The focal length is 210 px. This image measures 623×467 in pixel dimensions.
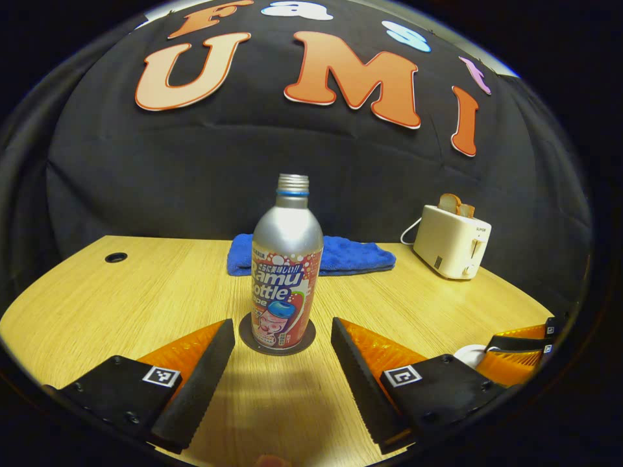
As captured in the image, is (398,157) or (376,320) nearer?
(376,320)

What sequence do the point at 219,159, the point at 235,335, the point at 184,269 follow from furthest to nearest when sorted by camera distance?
1. the point at 219,159
2. the point at 184,269
3. the point at 235,335

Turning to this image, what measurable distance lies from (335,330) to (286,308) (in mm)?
52

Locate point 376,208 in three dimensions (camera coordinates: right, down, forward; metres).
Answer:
(0.177, -0.076, 0.543)

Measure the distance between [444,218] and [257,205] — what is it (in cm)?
44.8

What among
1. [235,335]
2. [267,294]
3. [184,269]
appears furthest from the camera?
[184,269]

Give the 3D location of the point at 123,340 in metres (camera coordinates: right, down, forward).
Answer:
(-0.197, 0.136, 0.124)

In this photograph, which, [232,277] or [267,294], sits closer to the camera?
[267,294]

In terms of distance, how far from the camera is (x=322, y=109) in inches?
15.47

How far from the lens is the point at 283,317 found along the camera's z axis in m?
0.17

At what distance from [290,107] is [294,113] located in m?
0.02

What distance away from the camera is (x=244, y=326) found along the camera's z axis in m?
0.21

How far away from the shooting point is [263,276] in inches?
6.29

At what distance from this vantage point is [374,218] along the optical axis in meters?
0.56

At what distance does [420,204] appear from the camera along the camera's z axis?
0.58m

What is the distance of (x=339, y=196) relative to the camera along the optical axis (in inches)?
19.58

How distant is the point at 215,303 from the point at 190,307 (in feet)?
0.12

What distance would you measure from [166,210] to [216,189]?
5.50 inches

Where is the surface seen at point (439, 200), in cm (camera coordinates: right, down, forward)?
(40.2, -11.6, 54.8)

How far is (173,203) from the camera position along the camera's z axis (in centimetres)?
40.0

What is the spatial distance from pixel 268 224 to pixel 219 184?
0.33m

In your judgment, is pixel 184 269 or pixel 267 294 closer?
pixel 267 294

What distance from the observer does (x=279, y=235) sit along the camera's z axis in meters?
0.15
